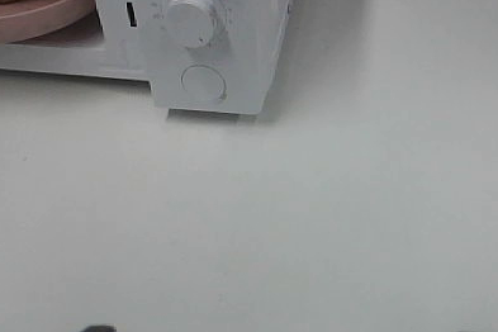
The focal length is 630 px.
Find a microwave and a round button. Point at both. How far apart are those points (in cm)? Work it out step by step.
Microwave: pixel (178, 9), depth ≈ 42.9 cm
Round button: pixel (203, 83), depth ≈ 48.8 cm
Offset across the image ≈ 3.9 cm
Depth offset = 48.8 - 42.9 = 5.9 cm
Straight-line distance = √(offset across the image² + depth offset²) = √(3.9² + 5.9²) = 7.1 cm
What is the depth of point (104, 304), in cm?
41.8
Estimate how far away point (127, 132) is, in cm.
52.4
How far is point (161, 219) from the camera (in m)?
0.463
